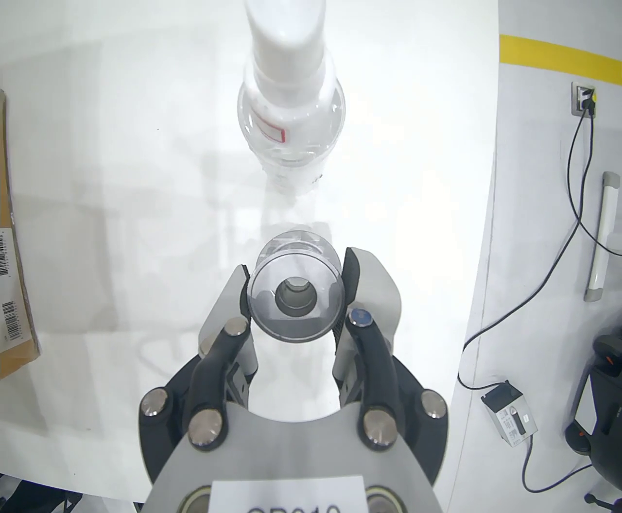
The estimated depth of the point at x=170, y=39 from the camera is 0.16 m.
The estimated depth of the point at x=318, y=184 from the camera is 0.18 m.
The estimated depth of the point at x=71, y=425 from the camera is 0.22 m.
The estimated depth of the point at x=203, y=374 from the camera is 0.07 m.
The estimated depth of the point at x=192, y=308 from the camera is 0.19 m.
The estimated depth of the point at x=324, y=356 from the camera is 0.20 m.
